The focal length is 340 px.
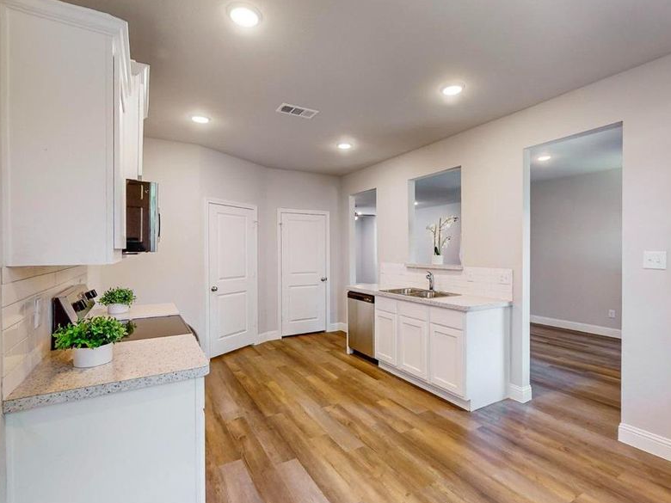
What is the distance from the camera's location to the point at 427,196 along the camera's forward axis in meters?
7.67

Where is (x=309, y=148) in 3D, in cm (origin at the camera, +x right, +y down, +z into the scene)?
(-31, -128, 424)

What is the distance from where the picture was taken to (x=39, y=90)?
1.22 m

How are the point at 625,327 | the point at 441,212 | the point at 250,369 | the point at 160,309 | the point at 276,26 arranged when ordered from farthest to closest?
the point at 441,212, the point at 250,369, the point at 160,309, the point at 625,327, the point at 276,26

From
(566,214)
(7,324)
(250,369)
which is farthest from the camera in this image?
(566,214)

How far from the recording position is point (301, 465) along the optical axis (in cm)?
218

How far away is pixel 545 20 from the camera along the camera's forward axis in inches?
71.0

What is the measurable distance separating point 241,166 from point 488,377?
3937 mm

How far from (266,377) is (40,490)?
100 inches

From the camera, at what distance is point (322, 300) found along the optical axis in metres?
5.70

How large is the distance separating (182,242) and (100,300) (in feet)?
4.39

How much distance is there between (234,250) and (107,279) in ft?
4.72

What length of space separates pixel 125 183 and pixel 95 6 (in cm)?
106

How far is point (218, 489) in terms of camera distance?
6.52 ft

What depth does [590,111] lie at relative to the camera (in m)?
2.49

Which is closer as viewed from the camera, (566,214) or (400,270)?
(400,270)

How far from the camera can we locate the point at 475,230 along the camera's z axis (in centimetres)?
340

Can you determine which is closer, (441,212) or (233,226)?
(233,226)

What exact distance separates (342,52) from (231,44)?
0.68m

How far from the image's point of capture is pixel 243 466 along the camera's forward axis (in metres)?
2.20

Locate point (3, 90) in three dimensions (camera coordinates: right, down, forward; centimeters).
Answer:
(-109, -53, 118)

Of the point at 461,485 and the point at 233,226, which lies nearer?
the point at 461,485

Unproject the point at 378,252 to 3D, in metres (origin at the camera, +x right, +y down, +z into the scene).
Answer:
(0.64, 0.01, 4.87)
